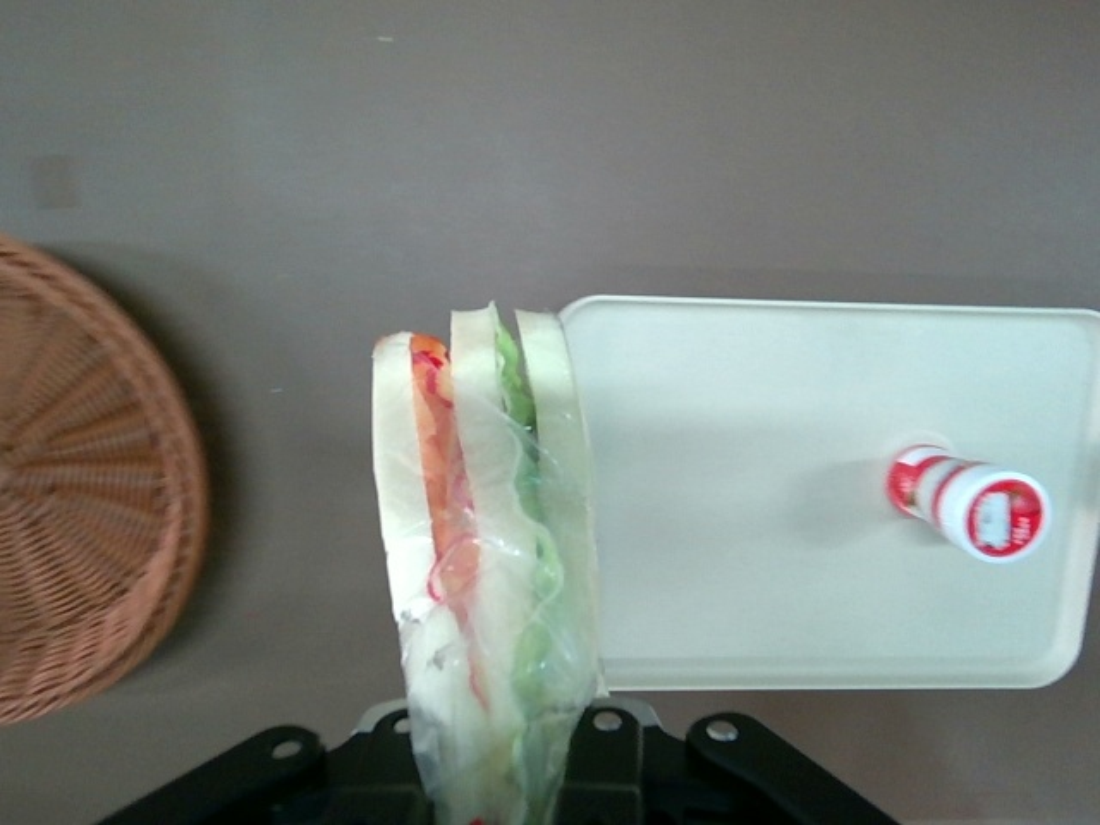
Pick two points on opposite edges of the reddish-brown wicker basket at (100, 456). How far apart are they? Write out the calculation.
Real size ≈ 22.8 cm
Edges: (103, 294), (103, 688)
Apparent size = 688 - 294 = 394 px
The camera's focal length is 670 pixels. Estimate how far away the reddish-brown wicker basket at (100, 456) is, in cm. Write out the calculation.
Distance from the camera = focal length * real size / apparent size = 670 * 22.8 / 394 = 38.8 cm
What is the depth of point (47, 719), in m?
0.451
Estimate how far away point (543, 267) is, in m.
0.416
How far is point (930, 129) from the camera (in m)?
0.411
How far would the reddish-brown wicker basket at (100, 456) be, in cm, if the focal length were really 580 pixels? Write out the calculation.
Distance from the camera = focal length * real size / apparent size = 580 * 22.8 / 394 = 33.6 cm
